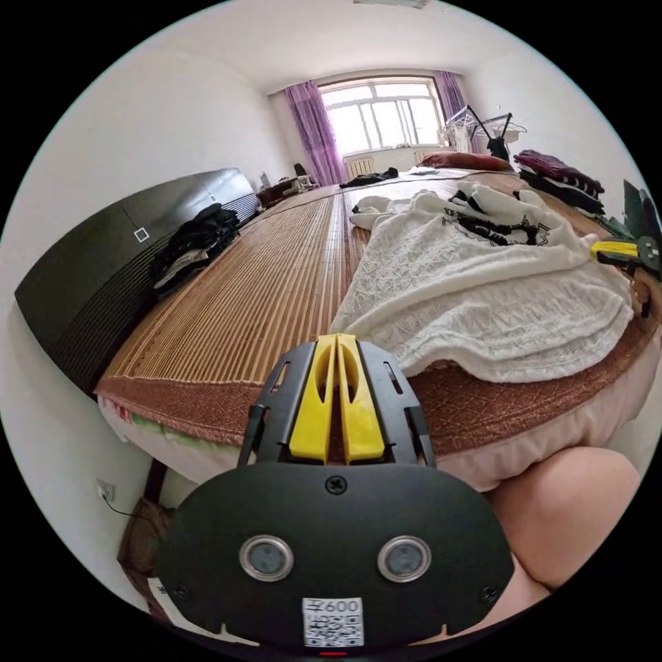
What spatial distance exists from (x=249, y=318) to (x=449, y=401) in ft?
0.967

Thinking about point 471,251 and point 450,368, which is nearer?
point 450,368

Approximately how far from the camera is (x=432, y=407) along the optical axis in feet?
0.444

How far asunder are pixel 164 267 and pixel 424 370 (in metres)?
1.069

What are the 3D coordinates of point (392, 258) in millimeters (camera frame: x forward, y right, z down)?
(285, 93, -124)

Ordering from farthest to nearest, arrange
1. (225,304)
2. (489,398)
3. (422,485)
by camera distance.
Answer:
(225,304) → (489,398) → (422,485)

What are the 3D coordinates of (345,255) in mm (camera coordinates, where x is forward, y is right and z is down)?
(362, 25, -161)

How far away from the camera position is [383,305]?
0.209 meters

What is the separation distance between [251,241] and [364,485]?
0.867 meters

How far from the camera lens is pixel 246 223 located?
66.18 inches

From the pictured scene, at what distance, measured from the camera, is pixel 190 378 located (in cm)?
23.8

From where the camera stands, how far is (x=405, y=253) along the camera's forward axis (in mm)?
289

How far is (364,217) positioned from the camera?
40.7cm

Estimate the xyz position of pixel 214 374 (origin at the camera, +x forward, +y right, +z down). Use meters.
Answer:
(0.233, -0.163, 0.051)

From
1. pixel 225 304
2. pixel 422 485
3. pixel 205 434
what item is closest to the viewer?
pixel 422 485

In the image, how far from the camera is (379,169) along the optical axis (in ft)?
9.884

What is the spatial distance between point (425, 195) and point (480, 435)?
517 mm

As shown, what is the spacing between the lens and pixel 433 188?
62.5cm

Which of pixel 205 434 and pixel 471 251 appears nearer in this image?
pixel 205 434

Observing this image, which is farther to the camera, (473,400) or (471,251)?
(471,251)

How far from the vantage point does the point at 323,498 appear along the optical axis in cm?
4.3

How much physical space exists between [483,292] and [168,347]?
54.1 cm

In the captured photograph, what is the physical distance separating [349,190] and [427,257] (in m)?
0.956
